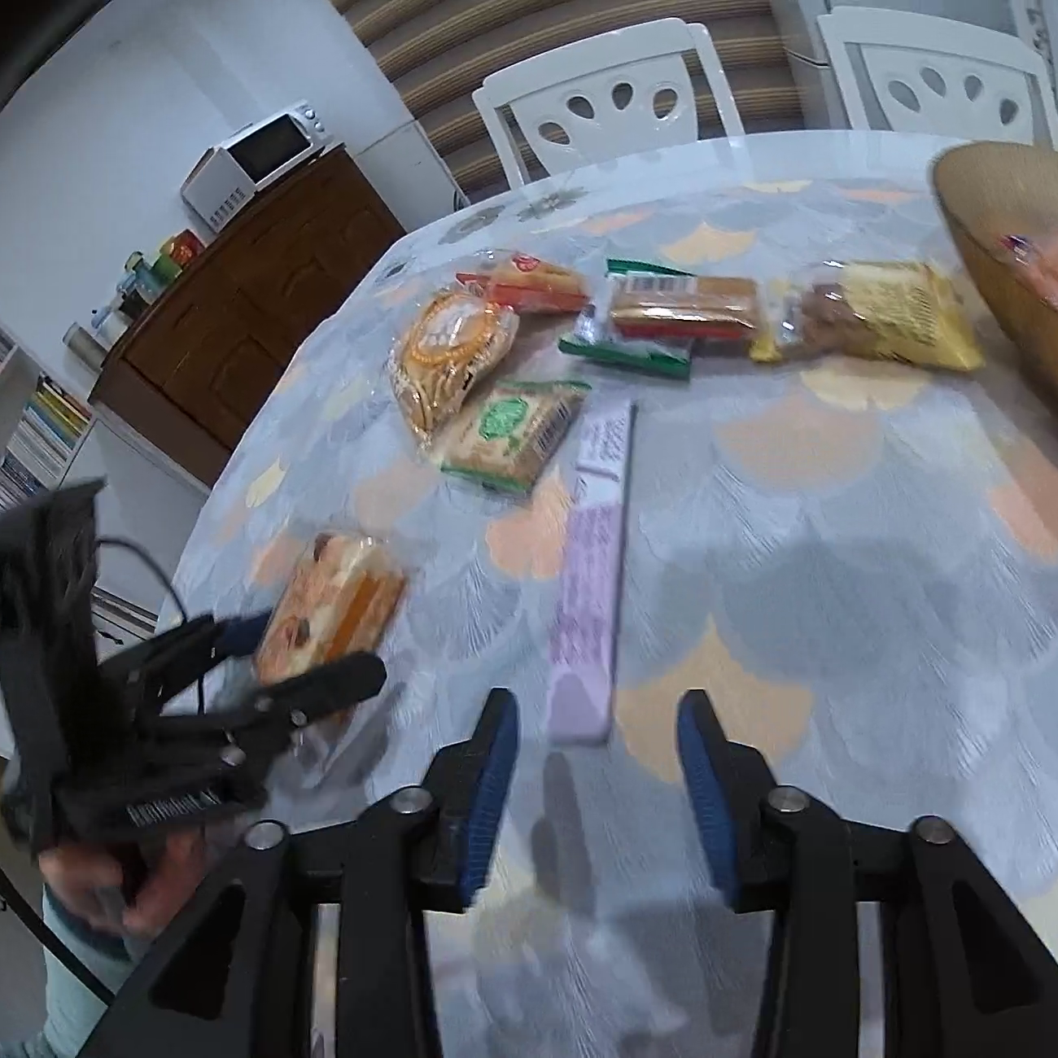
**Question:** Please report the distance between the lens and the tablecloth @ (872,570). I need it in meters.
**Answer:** Roughly 0.138 meters from the viewpoint.

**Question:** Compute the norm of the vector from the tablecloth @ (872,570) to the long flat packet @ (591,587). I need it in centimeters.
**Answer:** Estimated: 9.4 centimeters.

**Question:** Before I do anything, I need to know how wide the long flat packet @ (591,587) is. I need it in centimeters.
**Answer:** Around 2.2 centimeters, I'd say.

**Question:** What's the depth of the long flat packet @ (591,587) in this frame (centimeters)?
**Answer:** About 17.3 centimeters from the camera.

